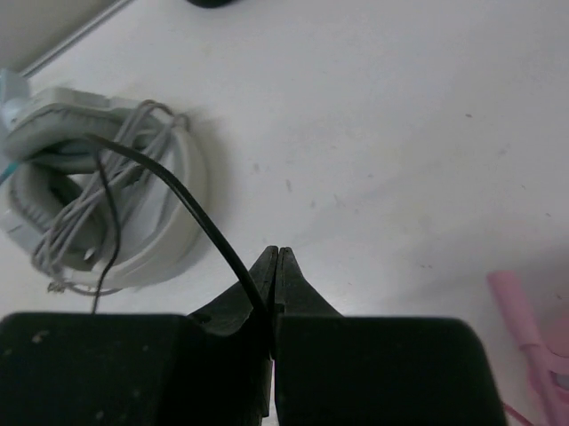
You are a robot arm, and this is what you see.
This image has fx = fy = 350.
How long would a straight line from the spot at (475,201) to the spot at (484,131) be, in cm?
Somewhere around 5.2 cm.
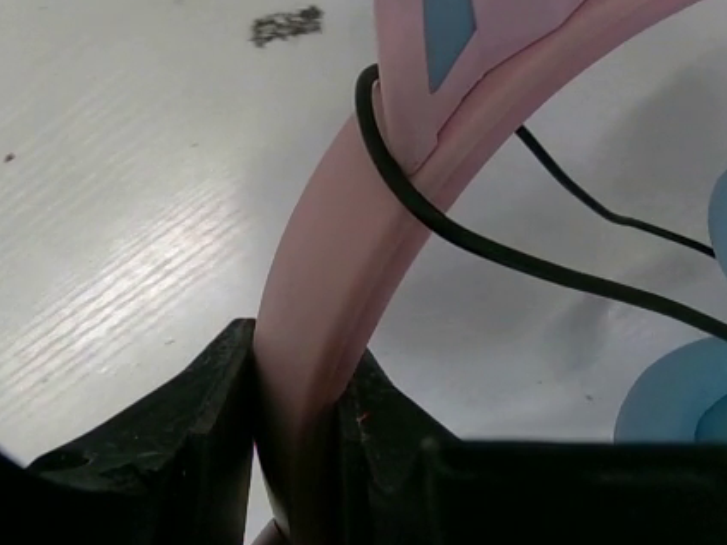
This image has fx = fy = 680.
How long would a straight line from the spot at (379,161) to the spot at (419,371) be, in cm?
Somewhere around 20.9 cm.
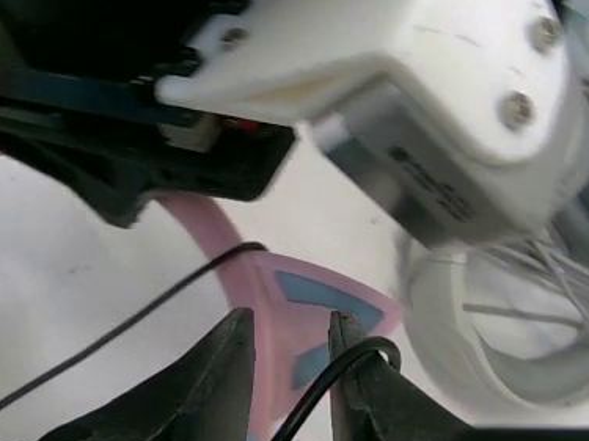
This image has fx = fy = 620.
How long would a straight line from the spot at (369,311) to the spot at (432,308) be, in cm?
Somewhere around 16.4 cm.
